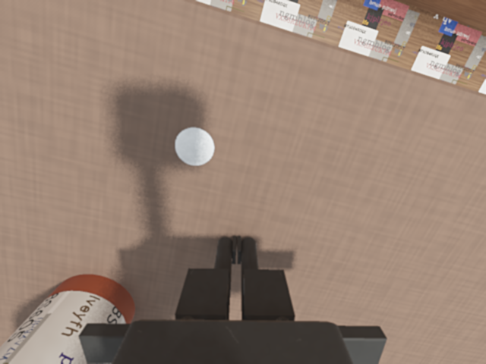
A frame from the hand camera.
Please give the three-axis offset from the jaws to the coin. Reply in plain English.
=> The three-part move needed to put the fingertips on the coin is 0.023 meters to the left, 0.064 meters up and 0.001 meters back.
